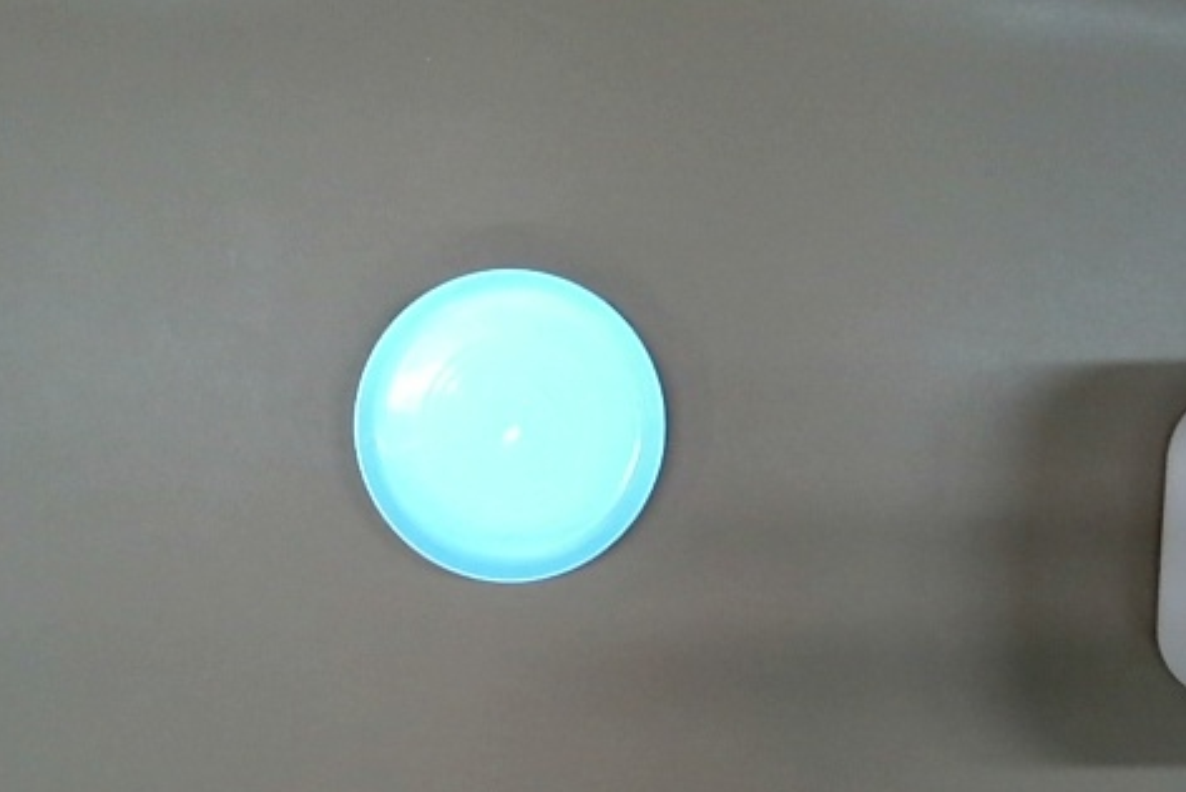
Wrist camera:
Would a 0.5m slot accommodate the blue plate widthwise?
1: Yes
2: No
1: Yes
